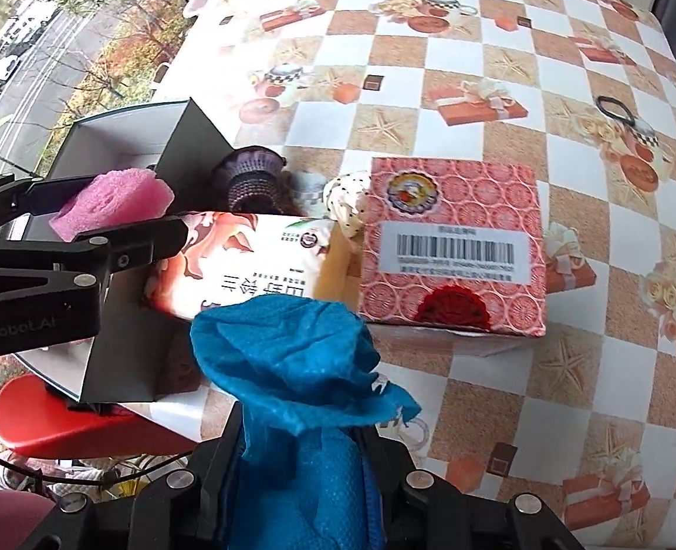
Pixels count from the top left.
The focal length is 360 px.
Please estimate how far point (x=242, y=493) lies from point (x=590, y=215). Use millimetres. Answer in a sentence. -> The estimated distance from point (x=590, y=215) to point (x=242, y=493) is 339 mm.
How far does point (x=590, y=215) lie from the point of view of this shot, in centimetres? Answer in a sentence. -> The depth of point (x=590, y=215) is 27.0 cm.
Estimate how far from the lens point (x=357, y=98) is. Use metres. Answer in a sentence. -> Point (x=357, y=98) has a depth from the camera of 0.356 m.
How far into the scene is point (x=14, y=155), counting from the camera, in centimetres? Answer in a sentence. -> In camera coordinates, point (x=14, y=155) has a depth of 277.0 cm.
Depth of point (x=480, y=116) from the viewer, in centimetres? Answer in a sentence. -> From where the picture was taken, point (x=480, y=116) is about 32.0 cm away.
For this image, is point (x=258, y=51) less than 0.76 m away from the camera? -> Yes
